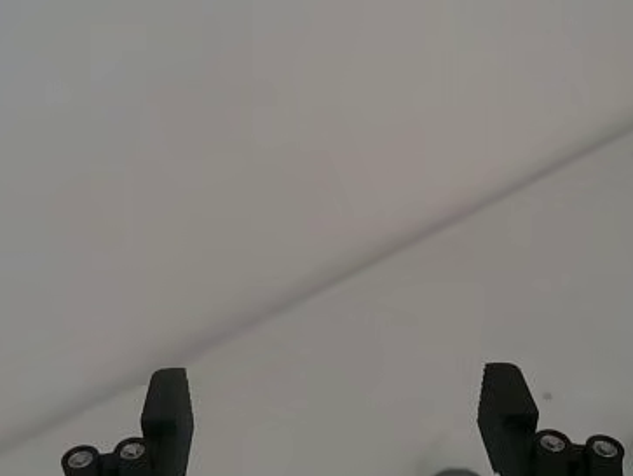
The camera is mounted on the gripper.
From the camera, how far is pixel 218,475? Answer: 30.9 cm
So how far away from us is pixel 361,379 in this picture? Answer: 35.6 cm
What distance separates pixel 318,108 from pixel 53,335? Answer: 18.5 cm
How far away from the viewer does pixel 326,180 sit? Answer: 40.5 cm
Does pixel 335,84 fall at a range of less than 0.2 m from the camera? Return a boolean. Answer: false
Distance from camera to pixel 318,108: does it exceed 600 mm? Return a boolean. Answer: false
